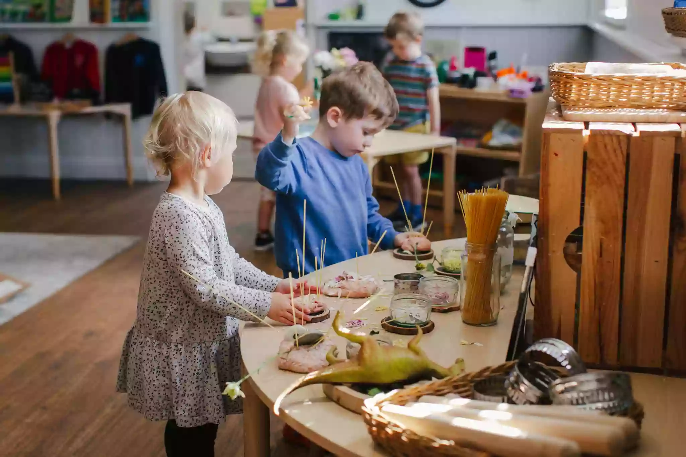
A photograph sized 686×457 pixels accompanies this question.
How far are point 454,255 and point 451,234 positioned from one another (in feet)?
10.1

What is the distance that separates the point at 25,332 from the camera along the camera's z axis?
3.47 meters

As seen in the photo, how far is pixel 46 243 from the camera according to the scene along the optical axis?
15.9 ft

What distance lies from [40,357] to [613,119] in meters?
2.54

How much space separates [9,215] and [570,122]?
4.90m

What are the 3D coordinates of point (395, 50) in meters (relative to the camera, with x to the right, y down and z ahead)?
(0.32, -1.10, 5.00)

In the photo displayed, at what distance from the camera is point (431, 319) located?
1598 millimetres

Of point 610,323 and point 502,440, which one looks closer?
point 502,440

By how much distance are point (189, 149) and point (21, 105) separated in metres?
5.23

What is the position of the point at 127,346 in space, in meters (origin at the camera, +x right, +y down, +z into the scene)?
(-0.48, 0.26, 1.82)

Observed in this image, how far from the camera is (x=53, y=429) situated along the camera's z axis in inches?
103

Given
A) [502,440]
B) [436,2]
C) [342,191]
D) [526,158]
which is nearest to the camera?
[502,440]

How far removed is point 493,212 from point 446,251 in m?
0.47

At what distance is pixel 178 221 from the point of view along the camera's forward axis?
1654 millimetres

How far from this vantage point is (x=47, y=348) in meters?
3.30

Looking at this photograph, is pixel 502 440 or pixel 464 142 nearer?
pixel 502 440

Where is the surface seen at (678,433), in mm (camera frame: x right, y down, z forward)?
(498, 305, 1199)

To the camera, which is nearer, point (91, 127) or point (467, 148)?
point (467, 148)

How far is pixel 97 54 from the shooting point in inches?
255

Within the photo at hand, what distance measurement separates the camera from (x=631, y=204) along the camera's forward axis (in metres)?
1.40

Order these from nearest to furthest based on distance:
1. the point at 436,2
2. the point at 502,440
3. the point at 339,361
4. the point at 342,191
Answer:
1. the point at 502,440
2. the point at 339,361
3. the point at 342,191
4. the point at 436,2

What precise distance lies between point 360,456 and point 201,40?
27.9 ft

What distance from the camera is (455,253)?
1.92 m
